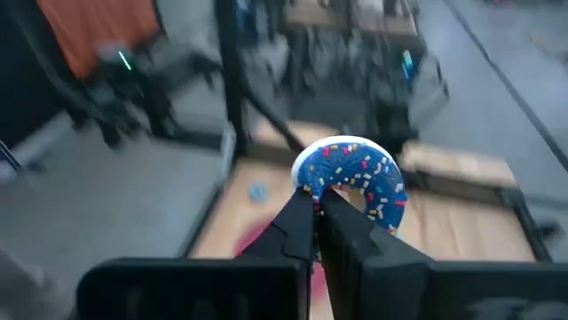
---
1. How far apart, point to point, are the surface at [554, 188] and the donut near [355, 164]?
Close to 8.0 feet.
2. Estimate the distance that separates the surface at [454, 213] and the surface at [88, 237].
That's roughly 5.4 feet.
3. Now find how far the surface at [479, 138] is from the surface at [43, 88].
10.5 feet
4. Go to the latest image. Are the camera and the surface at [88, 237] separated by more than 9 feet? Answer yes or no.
no
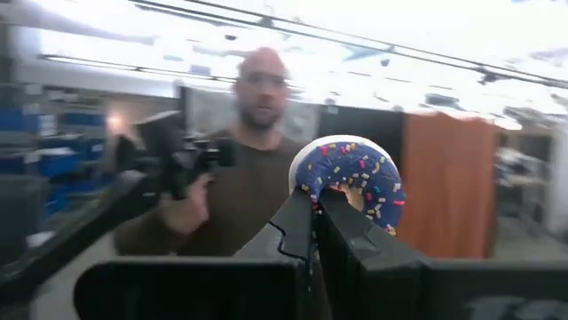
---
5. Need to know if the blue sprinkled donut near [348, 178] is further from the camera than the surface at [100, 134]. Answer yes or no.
no
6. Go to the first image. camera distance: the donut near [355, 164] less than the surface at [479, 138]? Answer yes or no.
yes
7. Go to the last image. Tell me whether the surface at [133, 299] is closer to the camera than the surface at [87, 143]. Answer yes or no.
yes
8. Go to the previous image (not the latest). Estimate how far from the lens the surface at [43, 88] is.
Around 6.3 feet.
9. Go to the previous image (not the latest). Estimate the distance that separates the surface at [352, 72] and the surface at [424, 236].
It comes to 6.3 feet.
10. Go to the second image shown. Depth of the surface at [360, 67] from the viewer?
It's roughly 11.5 feet from the lens.
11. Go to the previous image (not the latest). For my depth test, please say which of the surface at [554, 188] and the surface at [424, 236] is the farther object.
The surface at [554, 188] is further away.
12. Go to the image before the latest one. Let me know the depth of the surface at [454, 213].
About 2.3 feet from the camera.
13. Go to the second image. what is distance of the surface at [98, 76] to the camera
The surface at [98, 76] sits about 10.5 feet away.
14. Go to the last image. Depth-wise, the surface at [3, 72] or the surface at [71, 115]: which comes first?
The nearer one is the surface at [3, 72].
